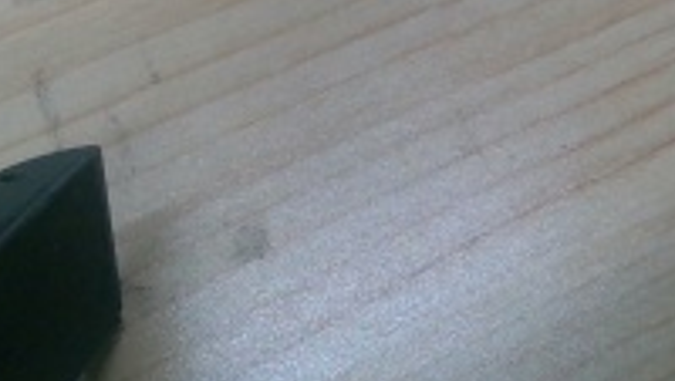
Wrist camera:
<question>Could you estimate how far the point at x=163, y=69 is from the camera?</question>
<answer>11.6 cm</answer>
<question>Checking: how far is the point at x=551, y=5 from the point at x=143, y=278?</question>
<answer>7.6 cm</answer>
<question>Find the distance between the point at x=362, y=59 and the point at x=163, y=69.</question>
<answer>3.1 cm</answer>
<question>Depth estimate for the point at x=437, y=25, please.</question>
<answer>11.6 cm</answer>
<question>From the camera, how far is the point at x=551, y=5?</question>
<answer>11.6 cm</answer>
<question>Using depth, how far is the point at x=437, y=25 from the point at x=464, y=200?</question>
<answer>3.0 cm</answer>
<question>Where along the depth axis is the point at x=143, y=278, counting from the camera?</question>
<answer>10.5 cm</answer>
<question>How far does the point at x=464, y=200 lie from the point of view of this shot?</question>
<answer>10.5 cm</answer>
